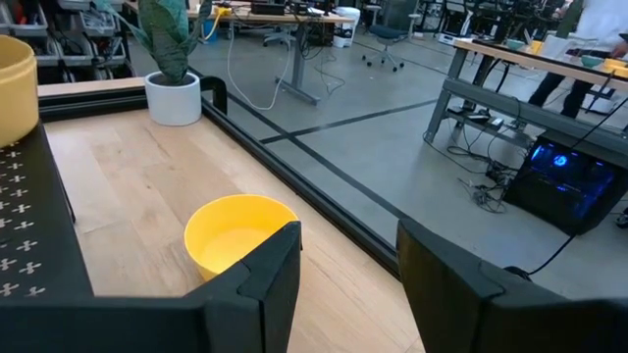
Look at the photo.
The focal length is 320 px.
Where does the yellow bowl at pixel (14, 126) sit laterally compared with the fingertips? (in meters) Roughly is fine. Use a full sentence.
The side-to-side move that centers the gripper on the yellow bowl at pixel (14, 126) is 0.22 m left.
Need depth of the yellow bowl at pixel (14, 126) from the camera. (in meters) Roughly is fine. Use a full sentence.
The yellow bowl at pixel (14, 126) has a depth from the camera of 0.22 m.
